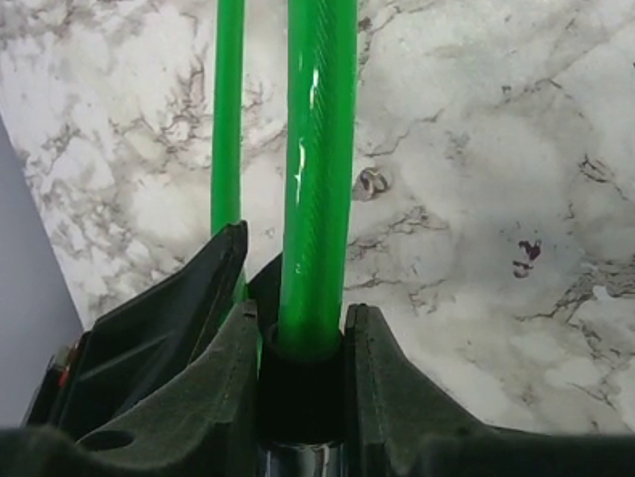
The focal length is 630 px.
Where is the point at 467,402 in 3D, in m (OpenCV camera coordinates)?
(0.078, 0.085, 0.325)

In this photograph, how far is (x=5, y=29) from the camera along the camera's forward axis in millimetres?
597

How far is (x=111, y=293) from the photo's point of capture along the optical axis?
2.063 feet

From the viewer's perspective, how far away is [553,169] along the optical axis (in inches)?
9.65

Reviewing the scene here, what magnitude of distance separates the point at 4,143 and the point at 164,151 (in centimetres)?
37.1

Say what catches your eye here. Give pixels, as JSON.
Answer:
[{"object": "cable", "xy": [319, 90]}]

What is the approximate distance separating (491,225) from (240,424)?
20.7 cm

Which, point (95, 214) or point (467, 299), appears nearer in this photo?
point (467, 299)

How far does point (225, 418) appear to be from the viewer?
8.4cm

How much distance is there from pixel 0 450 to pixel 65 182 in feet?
2.06

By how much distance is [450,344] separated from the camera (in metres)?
0.32

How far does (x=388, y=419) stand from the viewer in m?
0.08

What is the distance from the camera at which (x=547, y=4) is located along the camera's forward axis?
0.739 feet

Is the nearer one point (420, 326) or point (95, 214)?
point (420, 326)

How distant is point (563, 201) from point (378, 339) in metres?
0.16

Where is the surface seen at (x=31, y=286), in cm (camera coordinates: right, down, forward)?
(-33.1, 5.6, 74.1)

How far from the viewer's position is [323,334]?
0.407 feet

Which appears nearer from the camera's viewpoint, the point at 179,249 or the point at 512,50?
the point at 512,50
